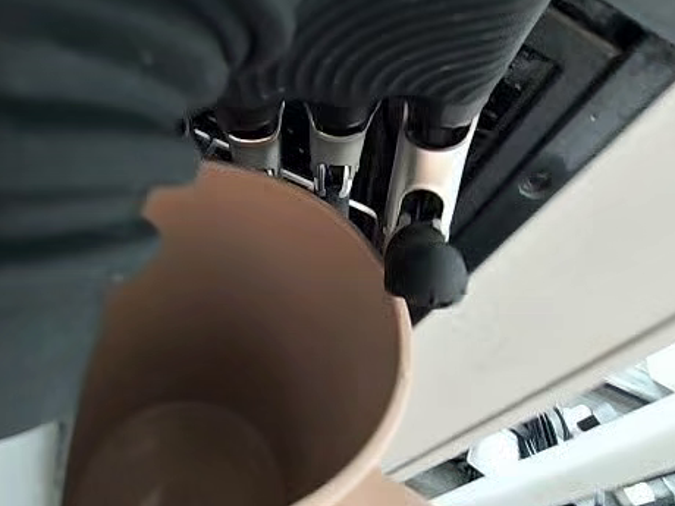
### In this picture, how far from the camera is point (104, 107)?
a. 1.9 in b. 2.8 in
a

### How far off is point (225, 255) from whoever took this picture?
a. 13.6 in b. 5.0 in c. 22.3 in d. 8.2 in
b

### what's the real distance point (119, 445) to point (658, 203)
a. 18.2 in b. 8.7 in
b

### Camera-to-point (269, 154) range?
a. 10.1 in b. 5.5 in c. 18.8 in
b

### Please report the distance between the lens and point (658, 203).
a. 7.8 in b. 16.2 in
a

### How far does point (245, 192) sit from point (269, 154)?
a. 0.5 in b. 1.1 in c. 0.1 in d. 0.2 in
b

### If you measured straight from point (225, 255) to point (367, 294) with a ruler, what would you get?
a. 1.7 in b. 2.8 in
a

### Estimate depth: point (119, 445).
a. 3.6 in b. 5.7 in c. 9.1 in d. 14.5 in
b

